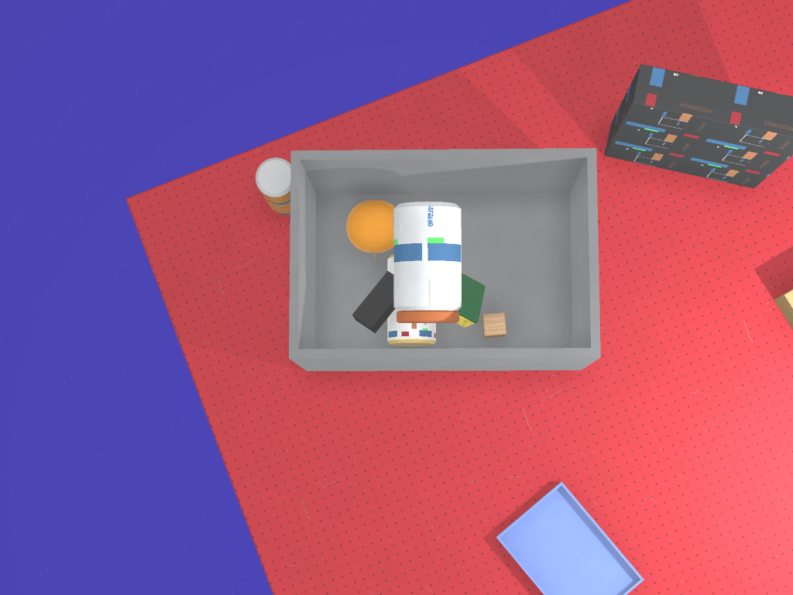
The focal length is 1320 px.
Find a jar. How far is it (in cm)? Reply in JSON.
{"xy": [427, 262], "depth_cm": 164.4}
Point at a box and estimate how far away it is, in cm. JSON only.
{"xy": [702, 127], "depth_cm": 161.5}
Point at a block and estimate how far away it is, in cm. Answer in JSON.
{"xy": [377, 304], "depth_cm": 175.2}
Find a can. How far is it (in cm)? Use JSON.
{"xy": [275, 184], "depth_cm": 172.8}
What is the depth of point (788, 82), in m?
1.860
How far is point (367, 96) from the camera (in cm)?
281.3
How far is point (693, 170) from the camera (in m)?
1.819
